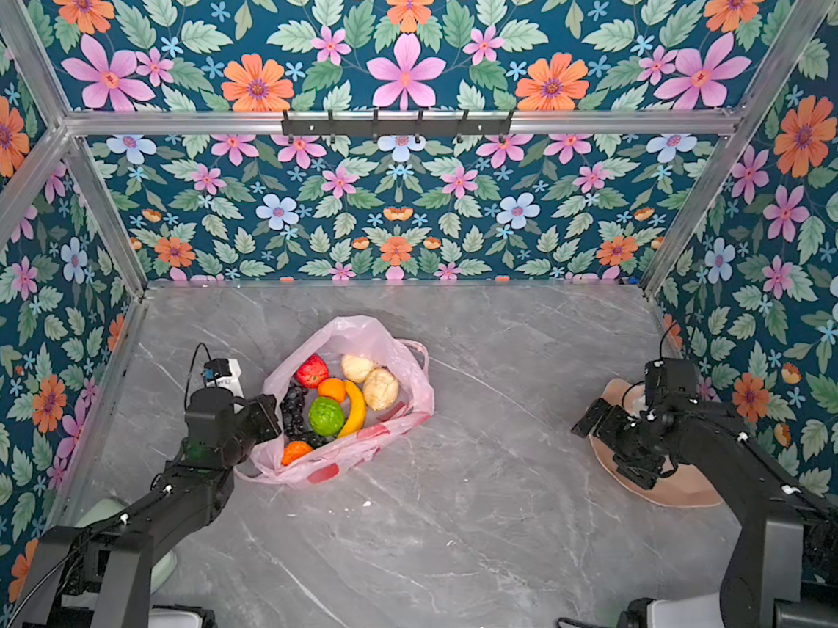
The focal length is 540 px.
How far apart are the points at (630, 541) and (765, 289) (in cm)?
49.2
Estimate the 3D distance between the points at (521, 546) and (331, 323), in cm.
48.9
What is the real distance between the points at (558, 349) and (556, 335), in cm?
3.5
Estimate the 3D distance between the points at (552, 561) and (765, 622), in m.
0.435
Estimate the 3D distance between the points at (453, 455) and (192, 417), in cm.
48.6
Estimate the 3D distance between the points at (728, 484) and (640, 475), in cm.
27.3
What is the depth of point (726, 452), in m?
0.559
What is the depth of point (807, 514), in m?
0.462
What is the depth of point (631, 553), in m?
0.861
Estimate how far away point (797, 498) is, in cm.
47.6
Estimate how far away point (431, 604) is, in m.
0.813
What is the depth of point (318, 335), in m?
0.969
